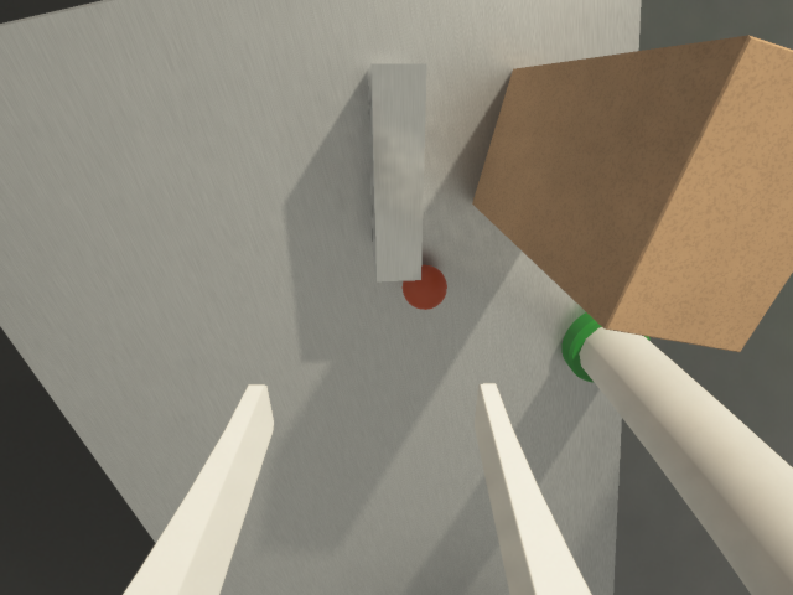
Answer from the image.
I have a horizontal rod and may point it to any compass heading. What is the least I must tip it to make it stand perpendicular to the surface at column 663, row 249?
approximately 90 degrees
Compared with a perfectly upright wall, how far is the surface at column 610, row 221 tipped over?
approximately 0 degrees
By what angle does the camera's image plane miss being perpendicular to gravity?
approximately 26 degrees
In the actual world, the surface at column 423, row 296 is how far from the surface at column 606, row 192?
approximately 8 inches
